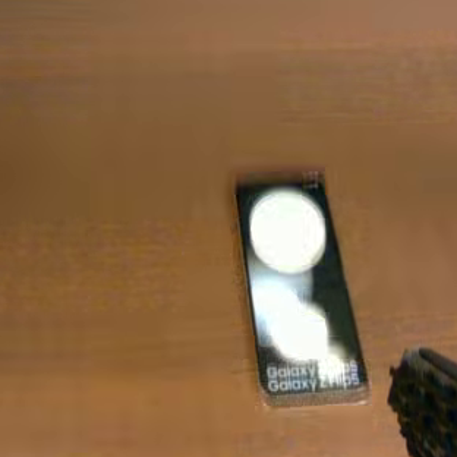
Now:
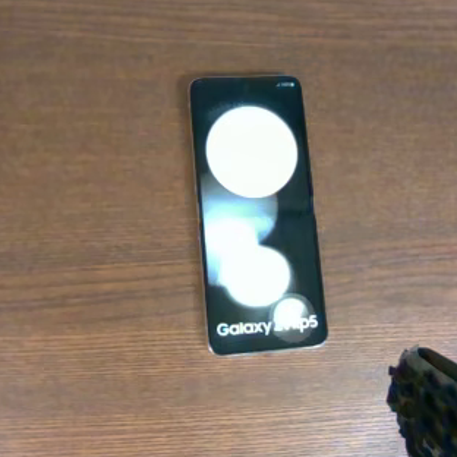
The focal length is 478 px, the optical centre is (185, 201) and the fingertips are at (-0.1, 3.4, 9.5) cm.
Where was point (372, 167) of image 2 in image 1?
[394, 243]
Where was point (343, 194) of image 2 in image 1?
[370, 266]
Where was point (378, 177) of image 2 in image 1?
[400, 252]
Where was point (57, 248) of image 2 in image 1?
[131, 317]
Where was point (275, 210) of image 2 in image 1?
[312, 278]
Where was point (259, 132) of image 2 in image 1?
[293, 214]
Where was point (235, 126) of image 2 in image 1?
[272, 212]
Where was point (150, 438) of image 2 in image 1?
out of view
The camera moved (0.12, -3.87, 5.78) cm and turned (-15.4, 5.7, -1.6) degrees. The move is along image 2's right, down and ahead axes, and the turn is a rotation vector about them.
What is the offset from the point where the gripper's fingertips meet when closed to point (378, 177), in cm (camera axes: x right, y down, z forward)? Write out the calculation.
Same point in image 1: (400, 252)
Lens distortion: small
With the camera's turn undone = (400, 252) rotated by (15.4, -5.7, 1.6) degrees = (346, 128)
Parallax in y = 128 − 177 = -49 px
Pixels from centre = 128 − 201 = -73 px
Depth = (focal length × move down − pixels from centre × move ahead) / parallax = (478 × (-3.87) − (-73) × 5.78) / (-49) = (-1849.86 − (-421.94)) / (-49) = -1427.92 / (-49) = 29.1 cm
Right of the camera = (x − centre x) × depth / focal length = (378 − 185) × 29.1 / 478 = 11.7 cm
Down from the camera = (y − centre y) × depth / focal length = (177 − 201) × 29.1 / 478 = -1.5 cm
From the fingertips = (right, down, depth) − fingertips = (11.7, -1.5, 29.1) − (-0.1, 3.4, 9.5) = (11.8, -4.9, 19.6) cm
If I closed now, would that point be between the fingertips? no
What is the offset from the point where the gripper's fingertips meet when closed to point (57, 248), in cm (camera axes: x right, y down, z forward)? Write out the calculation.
Same point in image 1: (131, 317)
Lens distortion: small
With the camera's turn undone = (131, 317) rotated by (15.4, -5.7, 1.6) degrees = (83, 185)
Parallax in y = 185 − 248 = -63 px
Pixels from centre = 185 − 201 = -16 px
Depth = (focal length × move down − pixels from centre × move ahead) / parallax = (478 × (-3.87) − (-16) × 5.78) / (-63) = (-1849.86 − (-92.48)) / (-63) = -1757.38 / (-63) = 27.9 cm
Right of the camera = (x − centre x) × depth / focal length = (57 − 185) × 27.9 / 478 = -7.5 cm
Down from the camera = (y − centre y) × depth / focal length = (248 − 201) × 27.9 / 478 = 2.7 cm
From the fingertips = (right, down, depth) − fingertips = (-7.5, 2.7, 27.9) − (-0.1, 3.4, 9.5) = (-7.4, -0.7, 18.4) cm
If I closed now, would that point be between the fingertips? no
